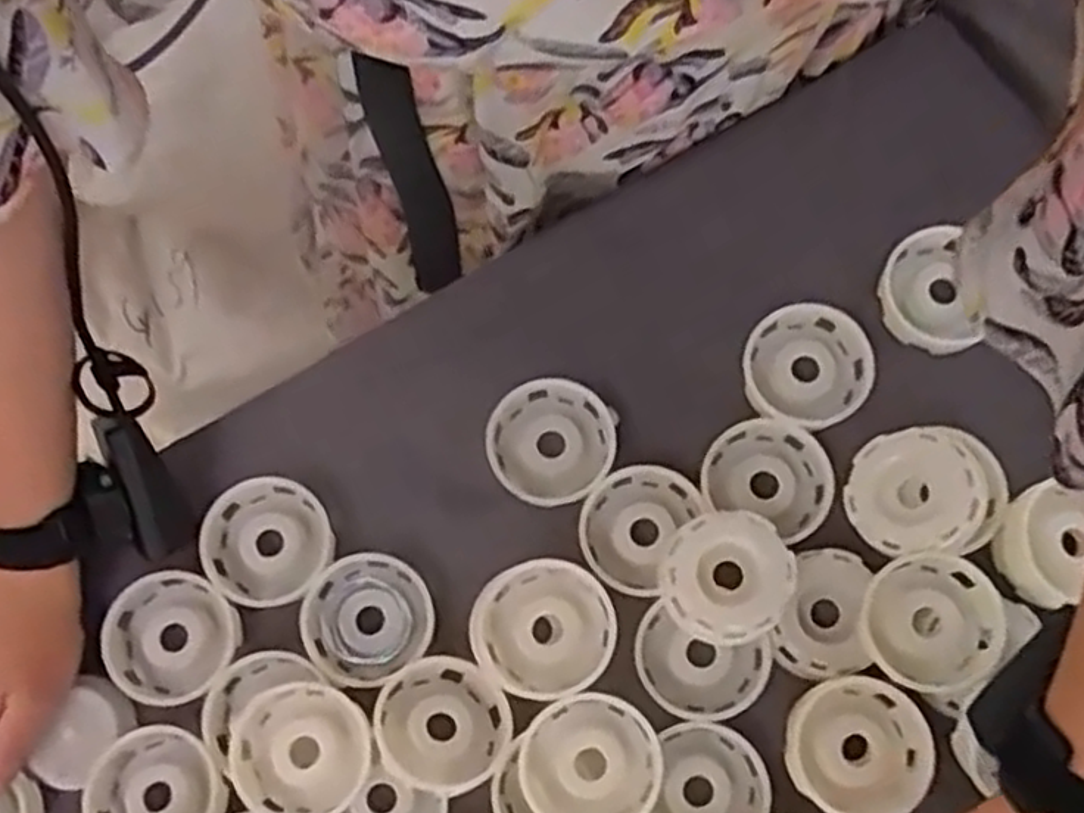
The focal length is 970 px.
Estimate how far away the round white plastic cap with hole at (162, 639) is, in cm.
49.7
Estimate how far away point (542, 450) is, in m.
0.506
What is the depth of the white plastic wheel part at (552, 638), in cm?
48.2
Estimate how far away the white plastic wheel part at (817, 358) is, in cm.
52.4
